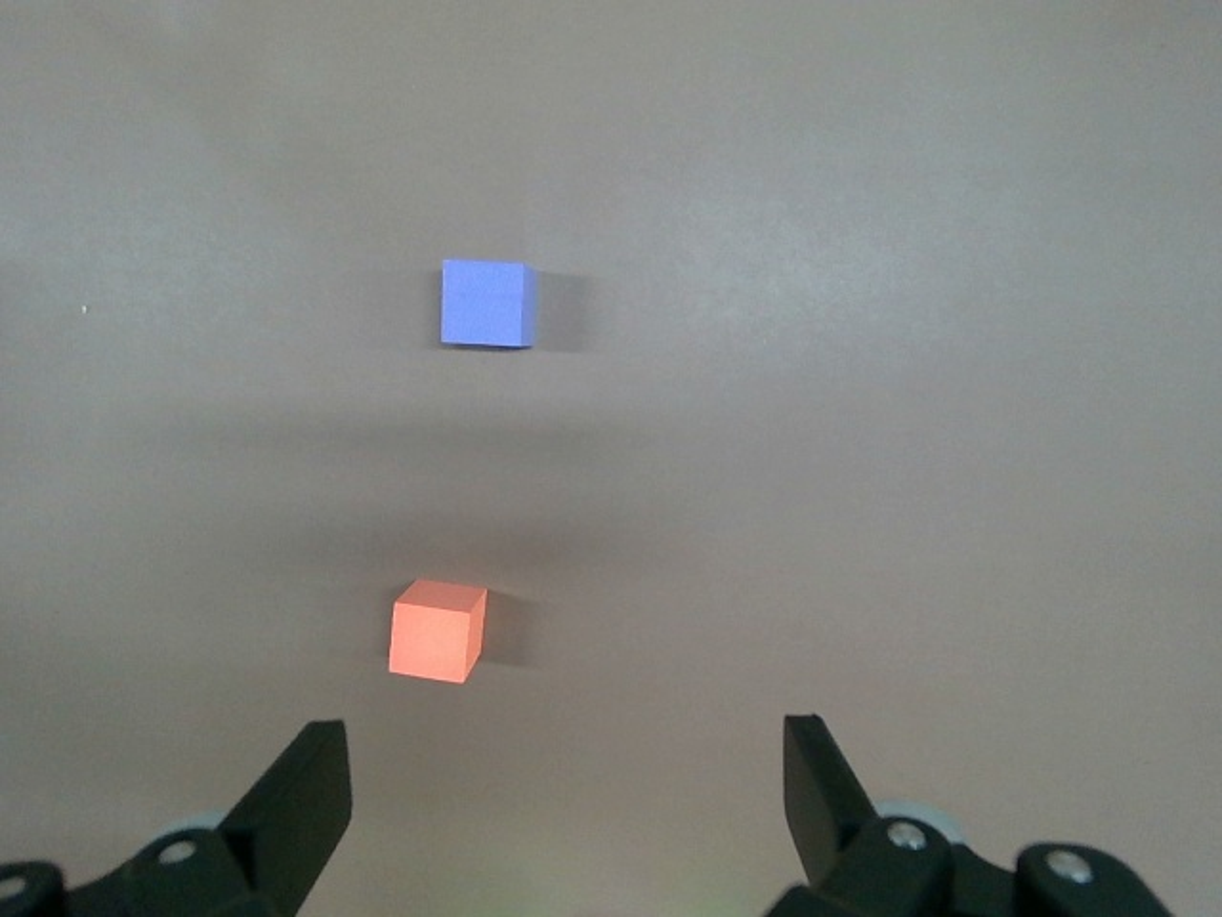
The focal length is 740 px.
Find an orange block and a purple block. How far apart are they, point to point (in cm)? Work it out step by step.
Orange block: pixel (436, 631), depth ≈ 58.2 cm
Purple block: pixel (482, 300), depth ≈ 53.5 cm
Difference in the image plane ≈ 25.4 cm
Depth difference = 58.2 - 53.5 = 4.7 cm
Distance = √(difference in the image plane² + depth difference²) = √(25.4² + 4.7²) = 25.8 cm
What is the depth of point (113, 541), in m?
0.649
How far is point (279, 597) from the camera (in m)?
0.650
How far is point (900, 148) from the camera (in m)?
0.556
